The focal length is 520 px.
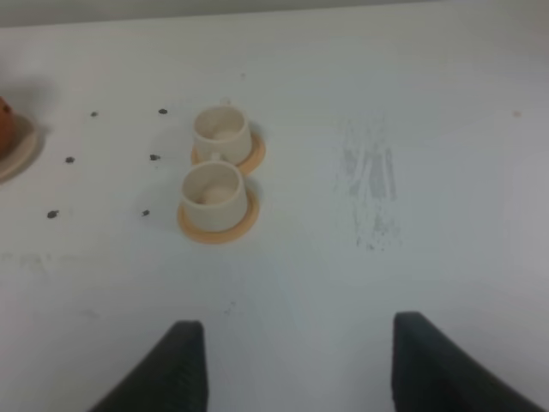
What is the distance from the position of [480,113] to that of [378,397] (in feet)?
1.030

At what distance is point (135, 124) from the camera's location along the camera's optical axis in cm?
56.4

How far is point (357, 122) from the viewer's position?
1.750 ft

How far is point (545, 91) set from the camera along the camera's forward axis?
53.5cm

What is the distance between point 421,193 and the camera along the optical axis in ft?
1.518

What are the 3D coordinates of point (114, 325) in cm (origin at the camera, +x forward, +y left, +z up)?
(40.5, 12.3, -9.0)

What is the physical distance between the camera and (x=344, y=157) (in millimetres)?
502

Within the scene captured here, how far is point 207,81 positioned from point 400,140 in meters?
0.237

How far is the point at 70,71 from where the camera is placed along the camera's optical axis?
0.642 metres

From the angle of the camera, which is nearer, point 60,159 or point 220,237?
point 220,237

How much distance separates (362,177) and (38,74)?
43.0cm

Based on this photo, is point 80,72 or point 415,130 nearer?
point 415,130

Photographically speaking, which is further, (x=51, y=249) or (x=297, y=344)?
(x=51, y=249)

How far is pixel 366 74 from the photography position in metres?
0.585

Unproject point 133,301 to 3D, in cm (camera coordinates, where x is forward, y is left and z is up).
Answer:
(41.8, 11.2, -7.4)

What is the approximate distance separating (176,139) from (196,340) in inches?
17.91

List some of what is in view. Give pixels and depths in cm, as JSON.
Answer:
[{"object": "cups", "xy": [213, 190], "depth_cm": 47.2}]

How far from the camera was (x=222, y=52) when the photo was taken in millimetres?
639
